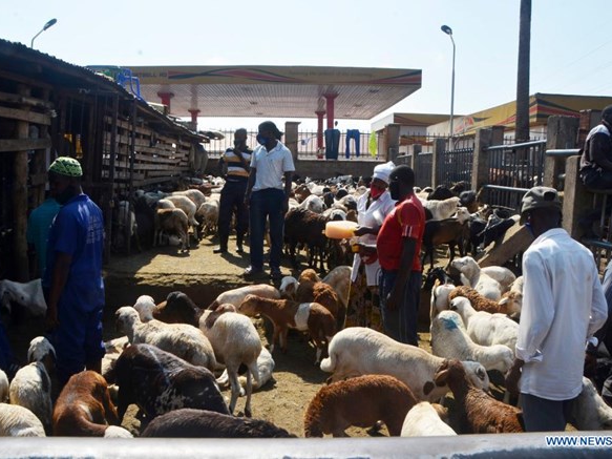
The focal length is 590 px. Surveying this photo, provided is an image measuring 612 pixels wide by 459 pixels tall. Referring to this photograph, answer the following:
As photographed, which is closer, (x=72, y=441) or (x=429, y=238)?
(x=72, y=441)

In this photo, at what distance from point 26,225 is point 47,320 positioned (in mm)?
3541

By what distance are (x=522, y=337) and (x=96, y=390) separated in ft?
10.2

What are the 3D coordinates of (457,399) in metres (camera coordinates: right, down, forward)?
(1.17, 1.31, 4.53)

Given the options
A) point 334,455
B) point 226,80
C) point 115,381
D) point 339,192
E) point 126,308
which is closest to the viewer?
point 334,455

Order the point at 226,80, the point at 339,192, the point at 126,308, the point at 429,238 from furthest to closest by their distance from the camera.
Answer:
the point at 226,80 → the point at 339,192 → the point at 429,238 → the point at 126,308

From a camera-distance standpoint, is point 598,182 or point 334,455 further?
point 598,182

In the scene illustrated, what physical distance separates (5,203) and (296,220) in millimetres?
4501

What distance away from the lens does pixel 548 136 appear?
338 inches

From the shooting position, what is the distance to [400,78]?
90.3 feet

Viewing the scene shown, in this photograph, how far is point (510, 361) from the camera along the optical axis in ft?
17.8

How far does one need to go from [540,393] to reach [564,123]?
6.05 metres

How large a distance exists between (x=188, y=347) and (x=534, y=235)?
3.28 m

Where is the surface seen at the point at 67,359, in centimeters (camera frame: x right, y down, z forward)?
(-197, 107, 485)

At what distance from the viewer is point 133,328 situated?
19.4 ft

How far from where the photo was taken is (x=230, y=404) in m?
5.25

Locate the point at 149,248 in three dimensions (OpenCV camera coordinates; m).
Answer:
(-2.90, 0.35, 10.90)

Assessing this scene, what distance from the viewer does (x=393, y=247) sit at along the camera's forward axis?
17.4ft

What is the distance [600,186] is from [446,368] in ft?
10.7

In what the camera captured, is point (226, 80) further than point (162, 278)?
Yes

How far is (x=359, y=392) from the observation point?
169 inches

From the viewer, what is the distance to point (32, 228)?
6.38m

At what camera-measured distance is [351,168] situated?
25.3m
